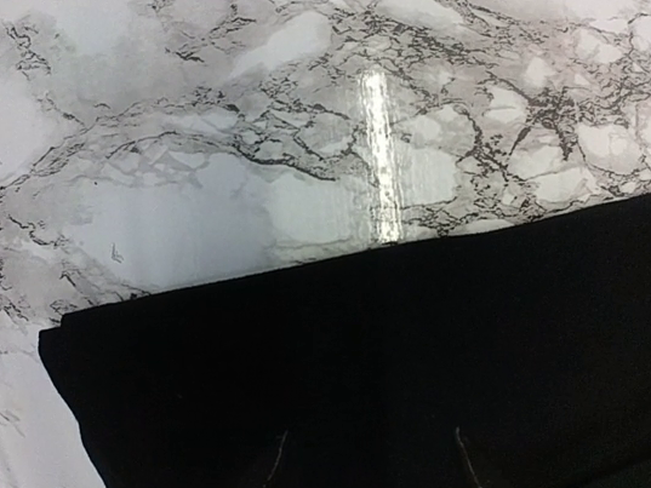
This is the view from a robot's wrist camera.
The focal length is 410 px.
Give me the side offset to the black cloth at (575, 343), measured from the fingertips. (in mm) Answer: Best guess: 86 mm right.
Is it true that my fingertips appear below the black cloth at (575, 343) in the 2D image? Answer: Yes.
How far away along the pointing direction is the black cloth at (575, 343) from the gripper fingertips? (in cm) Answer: About 6.0 cm.
